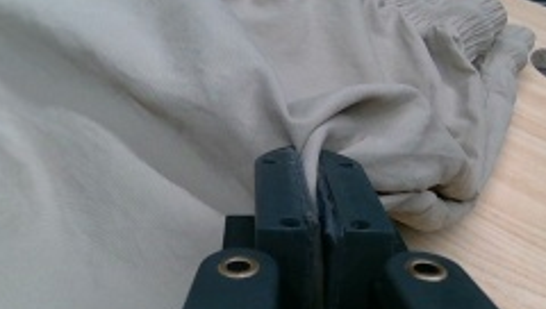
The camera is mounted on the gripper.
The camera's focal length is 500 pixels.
Question: quick q: the point at 265,282 farther from cam than the point at 526,244? Write 1 for yes and 0 for no.
Answer: 0

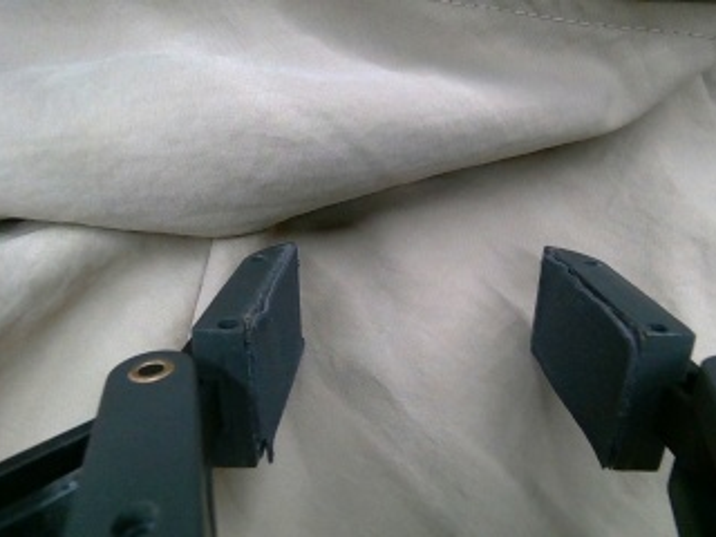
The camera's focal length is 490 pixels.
Question: quick q: the point at 258,408 farther from cam than the point at 343,285? Write 1 for yes and 0 for no.
Answer: 0

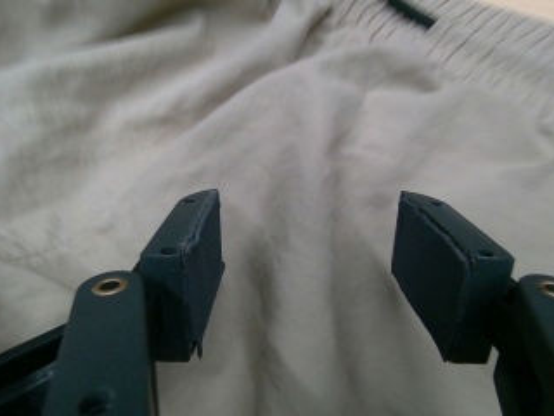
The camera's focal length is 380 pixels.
Question: quick q: the point at 28,207 farther from cam than the point at 149,54? Write 1 for yes and 0 for no.
Answer: 0

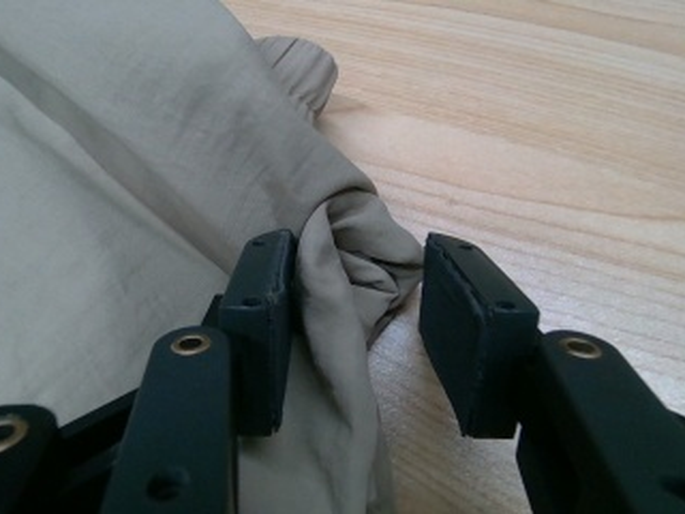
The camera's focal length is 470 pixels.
Question: quick q: the point at 422,467 farther from cam than the point at 521,311? Write 1 for yes and 0 for no.
Answer: 1

